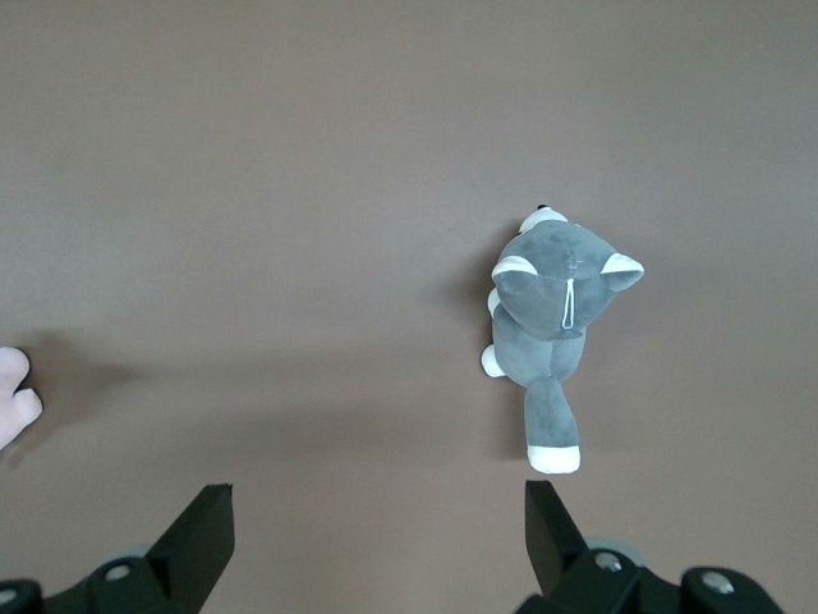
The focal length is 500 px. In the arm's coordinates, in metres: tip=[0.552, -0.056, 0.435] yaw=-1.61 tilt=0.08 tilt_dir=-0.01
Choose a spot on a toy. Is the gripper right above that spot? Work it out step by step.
Toy: pixel (557, 275)
Where the gripper would land: (401, 343)
Offset right in the picture ≈ 0.146 m
Offset up in the picture ≈ 0.077 m
Picture right, in the arm's axes = (cos(yaw), sin(yaw)) = (cos(-1.61), sin(-1.61)) = (-0.039, -0.999)
Picture up, in the arm's axes = (-sin(yaw), cos(yaw)) = (0.999, -0.039)
Move = offset right * picture right + offset up * picture up = 0.146 * (-0.039, -0.999) + 0.077 * (0.999, -0.039) = (0.071, -0.149) m
Goal = tip + move = (0.552, -0.056) + (0.071, -0.149) = (0.623, -0.205) m
Length of the move = sqrt(0.071^2 + (-0.149)^2) = 0.165 m
Lined up (within 0.02 m)? 0.165 >= 0.02, so no
